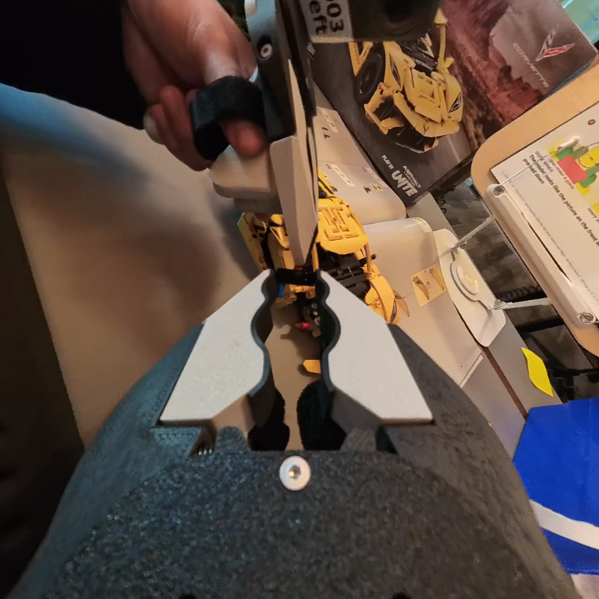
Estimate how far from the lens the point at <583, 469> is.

10.9 in

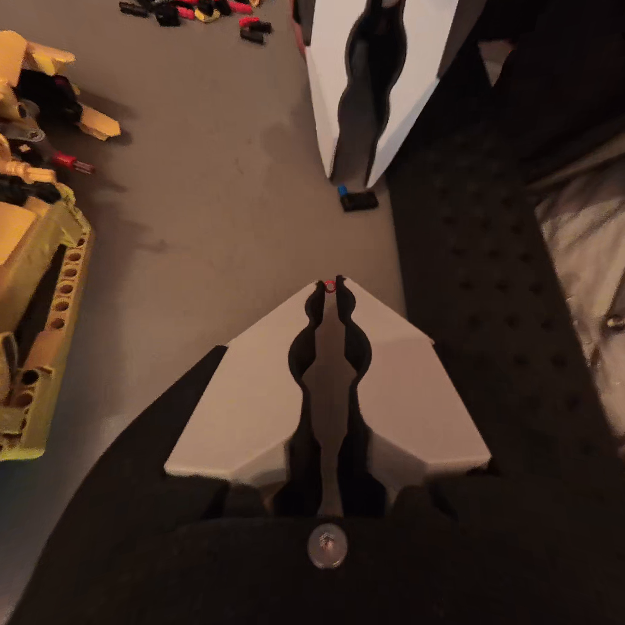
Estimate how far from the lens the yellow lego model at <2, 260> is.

4.8 in

